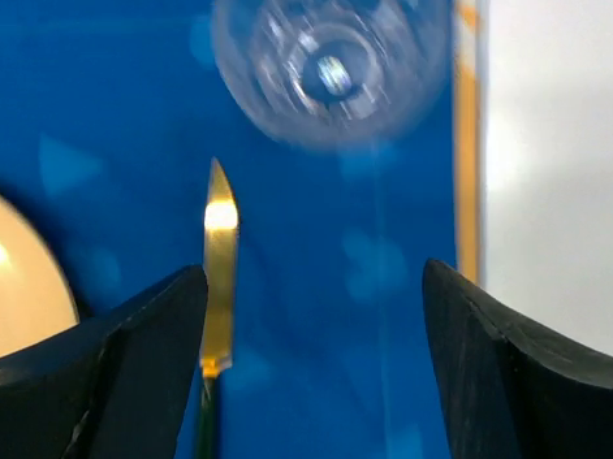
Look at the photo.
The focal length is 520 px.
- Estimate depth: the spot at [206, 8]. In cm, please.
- 26.0 cm.
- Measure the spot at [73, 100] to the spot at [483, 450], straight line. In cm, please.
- 25.7 cm.
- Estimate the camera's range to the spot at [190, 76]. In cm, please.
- 26.4 cm.
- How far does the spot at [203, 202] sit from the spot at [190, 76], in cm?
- 6.5 cm.
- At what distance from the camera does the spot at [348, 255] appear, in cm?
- 27.1 cm.
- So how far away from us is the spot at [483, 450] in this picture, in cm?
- 9.0 cm.
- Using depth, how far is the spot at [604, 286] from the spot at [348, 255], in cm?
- 13.9 cm.
